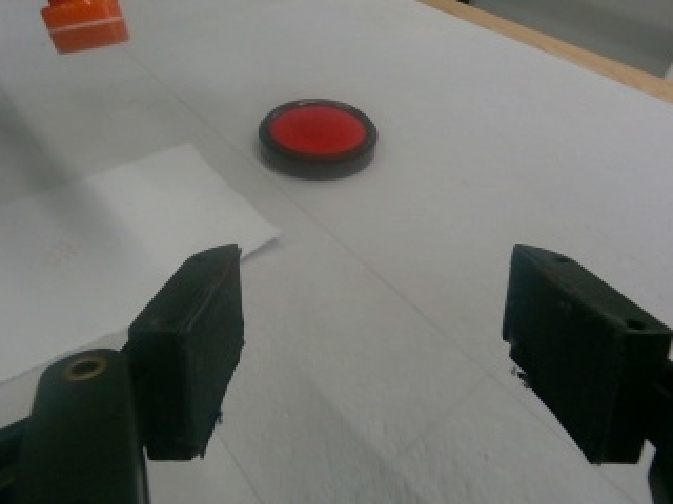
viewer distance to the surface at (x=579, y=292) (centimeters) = 7.6
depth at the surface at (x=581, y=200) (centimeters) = 25.1
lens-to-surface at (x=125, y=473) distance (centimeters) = 4.8
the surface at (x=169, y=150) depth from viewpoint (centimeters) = 26.3
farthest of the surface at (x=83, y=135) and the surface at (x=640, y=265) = surface at (x=83, y=135)
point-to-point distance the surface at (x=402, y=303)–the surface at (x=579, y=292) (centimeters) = 12.0
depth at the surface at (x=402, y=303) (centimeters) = 19.4
